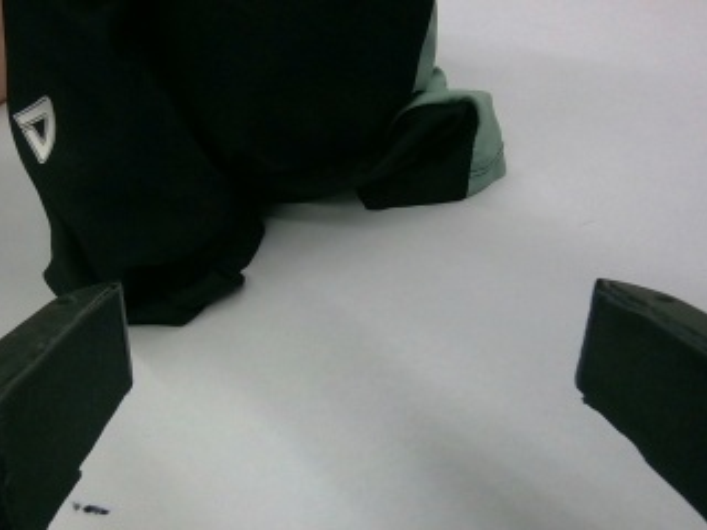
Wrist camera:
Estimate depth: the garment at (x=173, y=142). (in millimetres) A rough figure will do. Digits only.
161
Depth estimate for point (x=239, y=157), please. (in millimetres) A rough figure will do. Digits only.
183
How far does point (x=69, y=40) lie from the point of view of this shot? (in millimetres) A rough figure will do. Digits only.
136
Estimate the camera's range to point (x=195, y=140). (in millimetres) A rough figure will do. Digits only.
170
